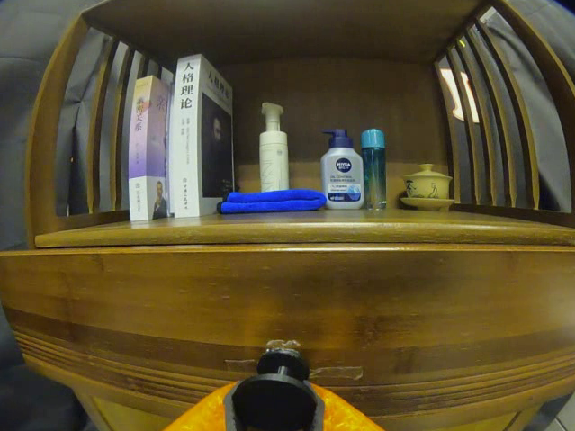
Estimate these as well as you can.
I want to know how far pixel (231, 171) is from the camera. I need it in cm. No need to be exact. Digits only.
48
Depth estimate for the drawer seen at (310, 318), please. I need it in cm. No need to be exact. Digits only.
16
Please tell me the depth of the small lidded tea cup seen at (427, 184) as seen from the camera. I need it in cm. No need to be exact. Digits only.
41
